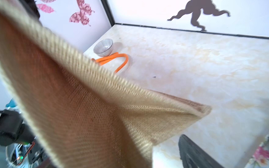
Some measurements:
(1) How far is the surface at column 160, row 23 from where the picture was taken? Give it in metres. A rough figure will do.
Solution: About 0.61 m from the camera.
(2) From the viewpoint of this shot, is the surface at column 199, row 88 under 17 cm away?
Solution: No
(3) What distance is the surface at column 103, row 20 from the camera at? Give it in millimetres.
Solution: 784 mm.
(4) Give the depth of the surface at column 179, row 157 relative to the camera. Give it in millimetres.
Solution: Its depth is about 261 mm.
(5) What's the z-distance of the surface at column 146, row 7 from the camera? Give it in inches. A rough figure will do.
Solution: It's 23 in away.
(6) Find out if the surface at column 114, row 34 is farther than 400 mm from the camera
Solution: Yes
